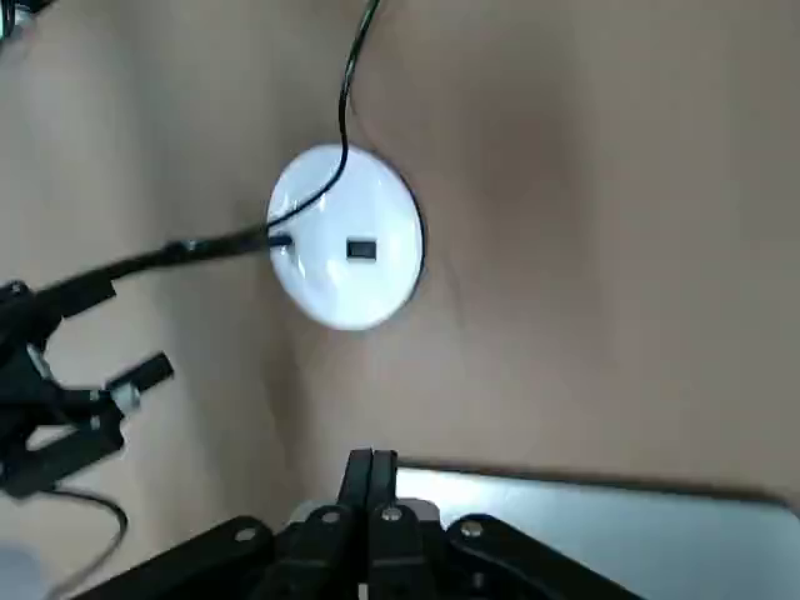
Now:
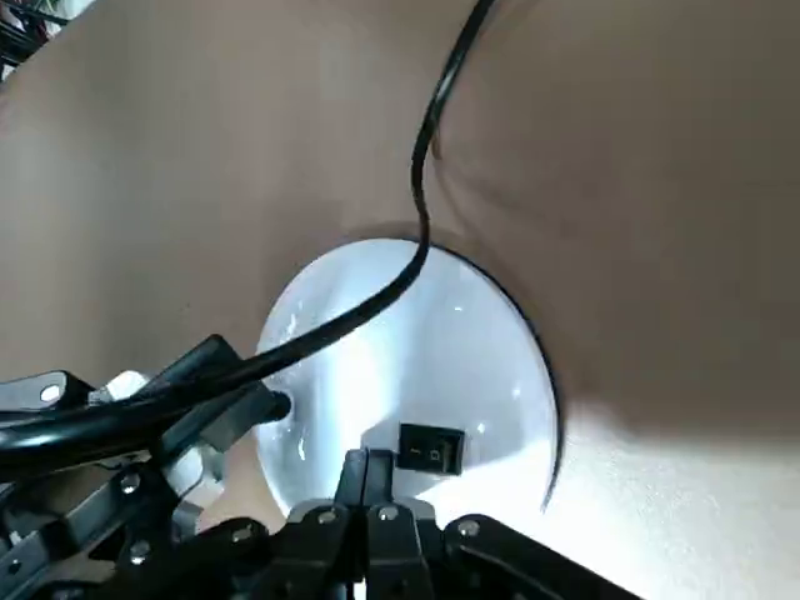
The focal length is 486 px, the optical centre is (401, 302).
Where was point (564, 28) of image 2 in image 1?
[416, 31]
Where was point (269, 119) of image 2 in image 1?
[256, 74]
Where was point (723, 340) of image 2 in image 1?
[487, 193]
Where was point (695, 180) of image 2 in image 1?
[475, 118]
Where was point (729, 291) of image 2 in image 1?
[489, 171]
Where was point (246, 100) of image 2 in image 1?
[239, 60]
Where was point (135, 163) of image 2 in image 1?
[162, 100]
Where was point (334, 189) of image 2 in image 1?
[303, 120]
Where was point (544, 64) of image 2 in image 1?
[408, 51]
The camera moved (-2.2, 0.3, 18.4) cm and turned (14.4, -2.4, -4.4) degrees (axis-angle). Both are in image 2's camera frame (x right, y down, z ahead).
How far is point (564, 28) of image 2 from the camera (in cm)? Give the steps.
Match in image 1: (416, 31)
Lens distortion: small
Without the rotation = (416, 31) rotated by (-14.4, 2.4, 4.4) degrees = (448, 176)
Parallax in y = 176 - 28 = 148 px
Pixels from centre = 176 - 302 = -126 px
Depth = (focal length * move down - pixels from centre * move ahead) / parallax = (486 * 0.3 - (-126) * 18.4) / 148 = (145.8 - (-2318.4)) / 148 = 2464.2 / 148 = 16.6 cm
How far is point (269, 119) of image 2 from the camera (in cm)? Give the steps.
Match in image 1: (256, 74)
Lens distortion: small
Without the rotation = (256, 74) rotated by (-14.4, 2.4, 4.4) degrees = (300, 203)
Parallax in y = 203 - 119 = 84 px
Pixels from centre = 203 - 302 = -99 px
Depth = (focal length * move down - pixels from centre * move ahead) / parallax = (486 * 0.3 - (-99) * 18.4) / 84 = (145.8 - (-1821.6)) / 84 = 1967.4 / 84 = 23.4 cm
